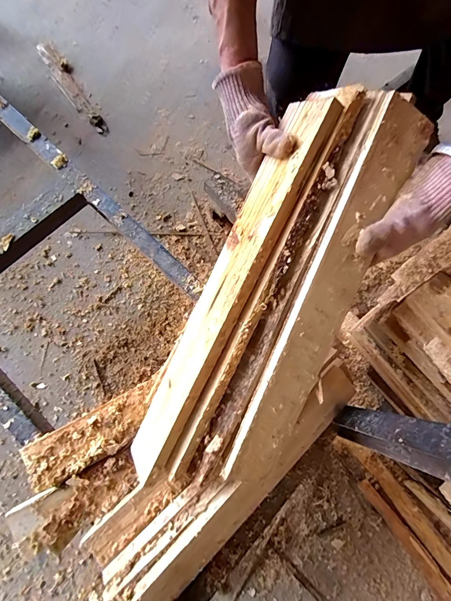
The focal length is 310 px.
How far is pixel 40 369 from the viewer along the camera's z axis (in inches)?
29.84

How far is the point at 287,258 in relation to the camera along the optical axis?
0.367 metres

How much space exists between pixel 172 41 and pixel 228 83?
37.50 inches

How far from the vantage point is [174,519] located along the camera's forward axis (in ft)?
1.518

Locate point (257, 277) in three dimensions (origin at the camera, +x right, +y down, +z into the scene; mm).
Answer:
(39, -27, 374)

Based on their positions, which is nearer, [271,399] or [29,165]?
[271,399]

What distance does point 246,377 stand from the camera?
1.337 feet

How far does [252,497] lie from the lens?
46.8 centimetres

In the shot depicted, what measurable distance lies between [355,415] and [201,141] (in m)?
0.864

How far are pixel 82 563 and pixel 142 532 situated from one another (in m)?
0.343

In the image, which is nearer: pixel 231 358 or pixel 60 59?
pixel 231 358

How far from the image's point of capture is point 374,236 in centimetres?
32.7

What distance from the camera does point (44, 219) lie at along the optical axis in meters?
0.649

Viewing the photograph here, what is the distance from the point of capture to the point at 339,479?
0.724m

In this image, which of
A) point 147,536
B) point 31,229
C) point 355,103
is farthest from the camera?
point 31,229

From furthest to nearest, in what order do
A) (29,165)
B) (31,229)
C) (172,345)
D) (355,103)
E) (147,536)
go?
(29,165)
(172,345)
(31,229)
(147,536)
(355,103)

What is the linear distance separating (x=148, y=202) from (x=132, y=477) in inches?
27.26

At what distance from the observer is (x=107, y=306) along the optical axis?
2.640ft

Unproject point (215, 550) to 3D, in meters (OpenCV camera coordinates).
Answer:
(-0.015, 0.382, 0.474)

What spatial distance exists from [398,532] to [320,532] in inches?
6.87

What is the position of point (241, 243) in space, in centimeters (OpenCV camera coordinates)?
(2.0, -7.3, 39.3)

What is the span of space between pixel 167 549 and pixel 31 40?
145.8 cm

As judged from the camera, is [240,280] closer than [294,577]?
Yes
